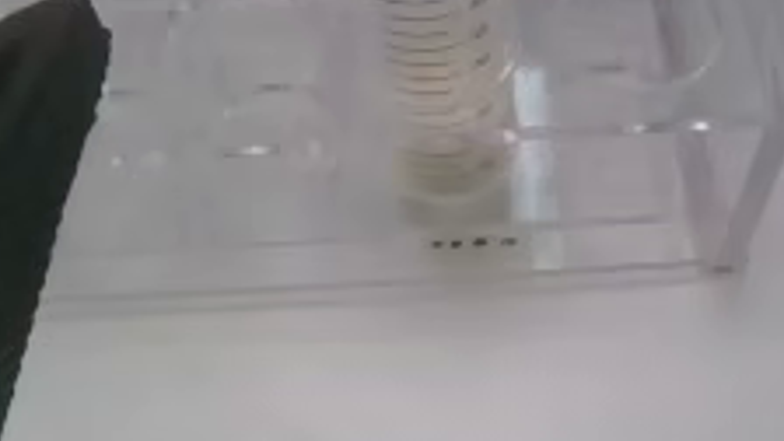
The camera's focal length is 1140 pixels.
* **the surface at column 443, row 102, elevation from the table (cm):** 6
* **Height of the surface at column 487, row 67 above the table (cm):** 7
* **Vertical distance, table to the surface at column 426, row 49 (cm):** 8
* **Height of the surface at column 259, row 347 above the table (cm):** 0
